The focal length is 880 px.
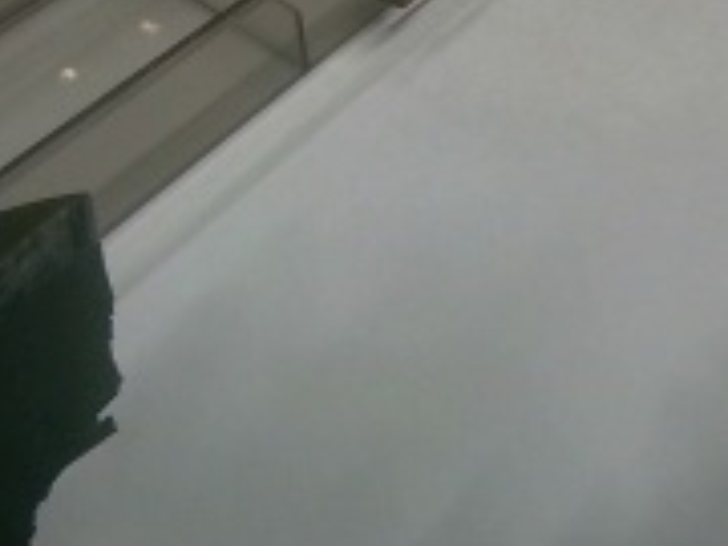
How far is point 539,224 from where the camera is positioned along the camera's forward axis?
6.86 inches

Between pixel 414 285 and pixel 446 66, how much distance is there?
0.191ft

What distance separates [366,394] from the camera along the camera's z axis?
159 mm

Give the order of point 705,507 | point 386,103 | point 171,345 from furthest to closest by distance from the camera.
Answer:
1. point 386,103
2. point 171,345
3. point 705,507

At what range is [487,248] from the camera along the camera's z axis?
172 mm

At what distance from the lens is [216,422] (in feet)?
0.52

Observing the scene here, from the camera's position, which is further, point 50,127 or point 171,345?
point 50,127

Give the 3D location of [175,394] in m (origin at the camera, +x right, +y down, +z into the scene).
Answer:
(-0.033, 0.021, 0.162)

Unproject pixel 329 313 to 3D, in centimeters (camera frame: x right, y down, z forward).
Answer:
(-0.6, 0.7, 16.7)

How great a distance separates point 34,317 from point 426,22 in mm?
152

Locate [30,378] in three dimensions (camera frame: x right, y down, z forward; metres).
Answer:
(-0.026, 0.008, 0.074)

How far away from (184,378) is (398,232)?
49mm

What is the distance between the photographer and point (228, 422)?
158mm

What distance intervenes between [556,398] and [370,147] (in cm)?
6.7

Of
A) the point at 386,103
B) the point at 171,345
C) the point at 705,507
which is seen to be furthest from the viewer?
the point at 386,103

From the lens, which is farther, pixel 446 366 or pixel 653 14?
pixel 653 14

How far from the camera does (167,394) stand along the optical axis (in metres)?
0.16

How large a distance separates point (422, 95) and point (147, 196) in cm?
6.3

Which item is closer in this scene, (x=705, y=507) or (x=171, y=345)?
(x=705, y=507)

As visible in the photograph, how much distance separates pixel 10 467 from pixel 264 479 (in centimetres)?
8.3

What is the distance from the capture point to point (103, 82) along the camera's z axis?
20.3 centimetres

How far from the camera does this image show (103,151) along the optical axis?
166 millimetres

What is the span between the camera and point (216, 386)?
0.16 metres
